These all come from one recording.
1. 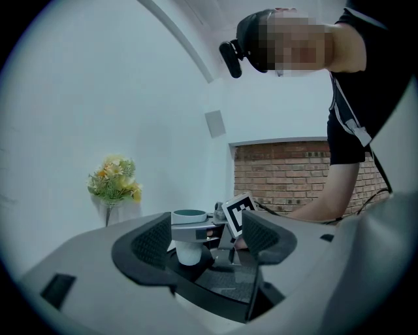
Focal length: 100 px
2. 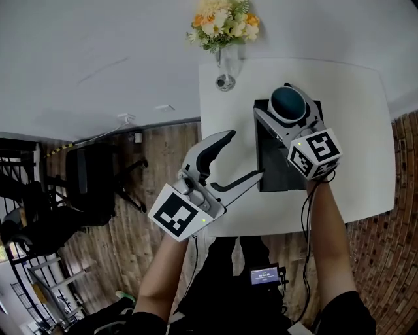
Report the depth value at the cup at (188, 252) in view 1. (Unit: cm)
17.5 cm
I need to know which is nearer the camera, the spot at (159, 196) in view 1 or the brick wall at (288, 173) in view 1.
the spot at (159, 196) in view 1
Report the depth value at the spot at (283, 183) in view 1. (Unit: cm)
73.1 cm
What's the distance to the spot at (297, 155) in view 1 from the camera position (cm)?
70.8 cm
